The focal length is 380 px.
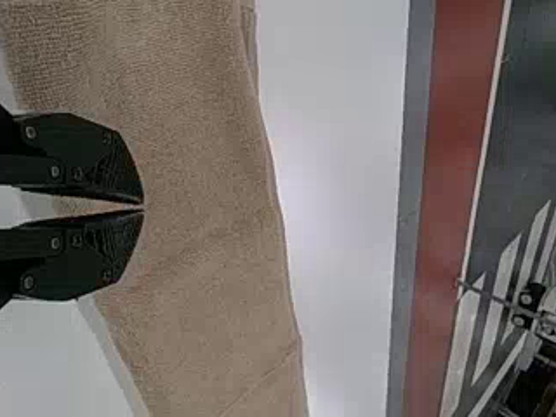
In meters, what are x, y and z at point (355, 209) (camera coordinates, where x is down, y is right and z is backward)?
(0.001, 0.091, -0.448)

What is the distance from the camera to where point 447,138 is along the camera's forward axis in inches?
93.18

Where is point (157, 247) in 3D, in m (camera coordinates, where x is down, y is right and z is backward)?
(0.028, -0.087, -0.269)

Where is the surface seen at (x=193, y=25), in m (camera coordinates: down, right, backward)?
(-0.117, -0.054, -0.237)

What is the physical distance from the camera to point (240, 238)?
31.5 centimetres

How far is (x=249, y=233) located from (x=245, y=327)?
3.90 inches

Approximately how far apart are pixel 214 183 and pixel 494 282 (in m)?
4.83

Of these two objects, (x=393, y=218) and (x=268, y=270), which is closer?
(x=268, y=270)

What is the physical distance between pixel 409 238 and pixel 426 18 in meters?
1.28

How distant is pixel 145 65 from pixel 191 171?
76mm

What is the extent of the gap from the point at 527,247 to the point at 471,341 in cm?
150.4

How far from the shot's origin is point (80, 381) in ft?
0.92

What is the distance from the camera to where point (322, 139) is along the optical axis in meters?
0.37

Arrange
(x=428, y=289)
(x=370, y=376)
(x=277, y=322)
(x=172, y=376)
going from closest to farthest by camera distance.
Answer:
1. (x=172, y=376)
2. (x=277, y=322)
3. (x=370, y=376)
4. (x=428, y=289)

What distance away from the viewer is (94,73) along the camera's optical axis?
0.21 m

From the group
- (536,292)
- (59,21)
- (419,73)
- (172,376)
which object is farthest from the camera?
(536,292)

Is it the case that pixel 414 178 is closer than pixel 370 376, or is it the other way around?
pixel 370 376

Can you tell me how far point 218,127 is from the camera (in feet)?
0.89

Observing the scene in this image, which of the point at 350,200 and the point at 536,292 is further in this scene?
the point at 536,292

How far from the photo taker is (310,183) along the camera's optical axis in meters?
0.38

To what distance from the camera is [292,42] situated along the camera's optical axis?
1.031 feet

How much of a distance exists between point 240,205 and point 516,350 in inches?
316.42

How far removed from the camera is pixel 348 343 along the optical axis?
541mm
